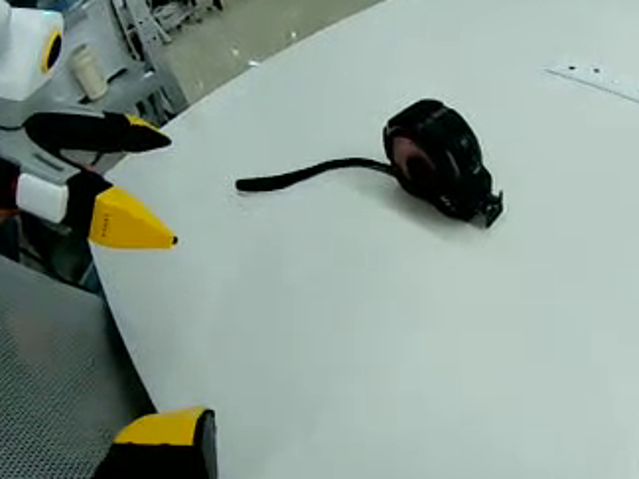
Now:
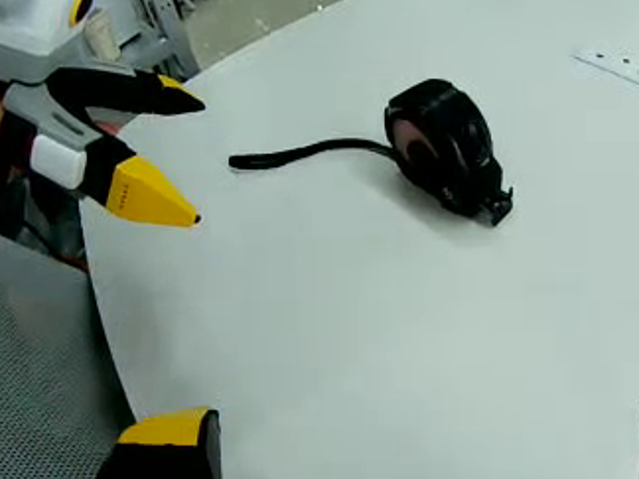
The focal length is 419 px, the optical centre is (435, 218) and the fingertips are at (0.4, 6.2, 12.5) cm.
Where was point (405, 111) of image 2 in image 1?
[403, 129]
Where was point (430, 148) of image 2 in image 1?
[428, 161]
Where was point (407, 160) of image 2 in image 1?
[405, 174]
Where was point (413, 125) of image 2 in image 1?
[411, 141]
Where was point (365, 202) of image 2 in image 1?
[367, 215]
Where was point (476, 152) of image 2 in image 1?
[468, 162]
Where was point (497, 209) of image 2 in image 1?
[490, 212]
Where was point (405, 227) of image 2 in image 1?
[405, 237]
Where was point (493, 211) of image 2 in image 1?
[486, 214]
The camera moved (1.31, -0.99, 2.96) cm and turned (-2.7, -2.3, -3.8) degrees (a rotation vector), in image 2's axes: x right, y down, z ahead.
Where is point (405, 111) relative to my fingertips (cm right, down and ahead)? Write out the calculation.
Same point in image 1: (403, 129)
Lens distortion: small
Corrected for the turn = (403, 129) rotated by (2.7, 2.3, 3.8) degrees = (426, 107)
Disparity in x = 426 - 405 = 21 px
Pixels from centre = 426 - 435 = -9 px
Depth = (focal length * move right - pixels from centre * move ahead) / disparity = (419 * 1.31 - (-9) * 2.96) / 21 = (548.89 - (-26.64)) / 21 = 575.53 / 21 = 27.4 cm
Right of the camera ~ -2.0 cm
Down from the camera ~ -7.2 cm
From the fingertips = (right, down, depth) - fingertips = (-2.0, -7.2, 27.4) - (0.4, 6.2, 12.5) = (-2.4, -13.4, 14.9) cm
Would the fingertips close on that exact spot? no
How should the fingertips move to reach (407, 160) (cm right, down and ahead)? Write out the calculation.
Same point in image 1: (405, 174)
Lens distortion: small
Corrected for the turn = (405, 174) rotated by (2.7, 2.3, 3.8) degrees = (425, 153)
Disparity in x = 425 - 407 = 18 px
Pixels from centre = 425 - 435 = -10 px
Depth = (focal length * move right - pixels from centre * move ahead) / disparity = (419 * 1.31 - (-10) * 2.96) / 18 = (548.89 - (-29.6)) / 18 = 578.49 / 18 = 32.1 cm
Right of the camera = (x - centre x) * depth / focal length = (407 - 435) * 32.1 / 419 = -2.1 cm
Down from the camera = (y - centre y) * depth / focal length = (160 - 218) * 32.1 / 419 = -4.4 cm
From the fingertips = (right, down, depth) - fingertips = (-2.1, -4.4, 32.1) - (0.4, 6.2, 12.5) = (-2.5, -10.6, 19.6) cm
Would the fingertips close on that exact spot? no
